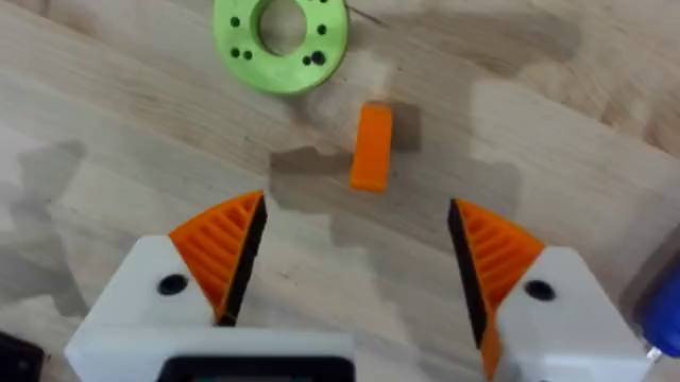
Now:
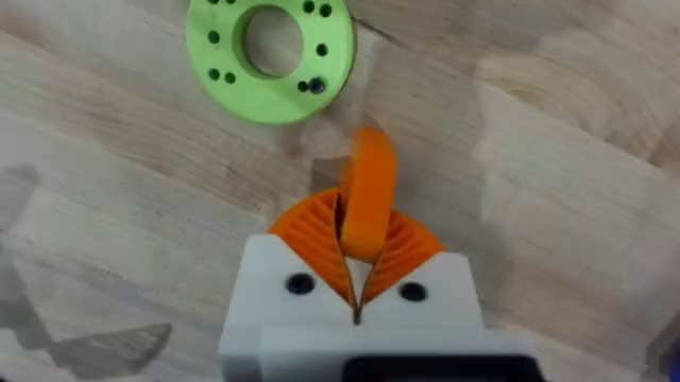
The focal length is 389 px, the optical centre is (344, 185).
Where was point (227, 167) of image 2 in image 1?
[244, 136]
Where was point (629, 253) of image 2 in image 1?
[594, 204]
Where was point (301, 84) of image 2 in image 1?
[305, 58]
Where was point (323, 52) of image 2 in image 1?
[323, 31]
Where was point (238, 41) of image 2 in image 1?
[254, 26]
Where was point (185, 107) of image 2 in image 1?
[209, 85]
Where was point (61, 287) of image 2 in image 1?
[96, 252]
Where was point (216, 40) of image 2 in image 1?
[237, 24]
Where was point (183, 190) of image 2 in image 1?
[206, 158]
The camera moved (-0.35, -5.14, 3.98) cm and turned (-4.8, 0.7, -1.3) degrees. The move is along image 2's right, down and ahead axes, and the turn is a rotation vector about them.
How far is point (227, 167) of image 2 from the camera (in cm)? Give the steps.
Same point in image 1: (244, 136)
Lens distortion: small
Without the rotation = (244, 136) rotated by (4.8, -0.7, 1.3) degrees = (239, 100)
Shift in y = 100 − 167 = -67 px
Pixels from centre = 100 − 185 = -85 px
Depth = (focal length × move down − pixels from centre × move ahead) ÷ shift = (389 × (-5.14) − (-85) × 3.98) ÷ (-67) = (-1999.46 − (-338.3)) ÷ (-67) = -1661.16 ÷ (-67) = 24.8 cm
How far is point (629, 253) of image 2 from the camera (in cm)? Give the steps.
Same point in image 1: (594, 204)
Lens distortion: small
Without the rotation = (594, 204) rotated by (4.8, -0.7, 1.3) degrees = (587, 177)
Shift in y = 177 − 253 = -76 px
Pixels from centre = 177 − 185 = -8 px
Depth = (focal length × move down − pixels from centre × move ahead) ÷ shift = (389 × (-5.14) − (-8) × 3.98) ÷ (-76) = (-1999.46 − (-31.84)) ÷ (-76) = -1967.62 ÷ (-76) = 25.9 cm
